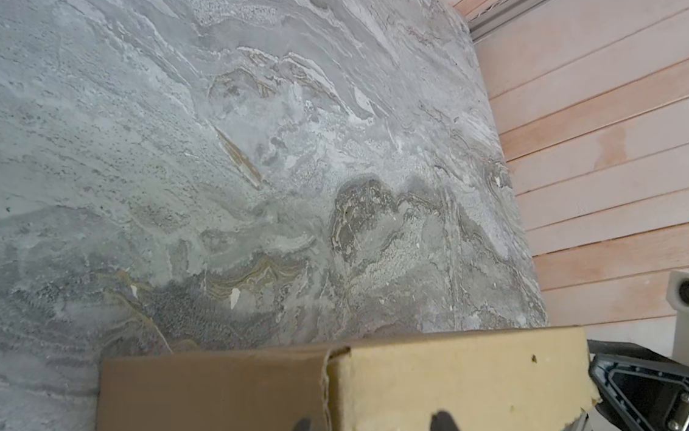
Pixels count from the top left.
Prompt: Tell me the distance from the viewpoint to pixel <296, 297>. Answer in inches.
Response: About 12.5 inches

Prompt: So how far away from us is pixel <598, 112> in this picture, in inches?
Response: About 27.8 inches

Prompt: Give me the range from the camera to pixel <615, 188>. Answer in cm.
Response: About 70.3 centimeters

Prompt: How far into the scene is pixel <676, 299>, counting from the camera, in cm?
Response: About 32.3 centimeters

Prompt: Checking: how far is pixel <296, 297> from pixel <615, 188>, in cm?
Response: About 65.9 centimeters

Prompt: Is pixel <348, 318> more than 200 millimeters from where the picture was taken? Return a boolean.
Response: True

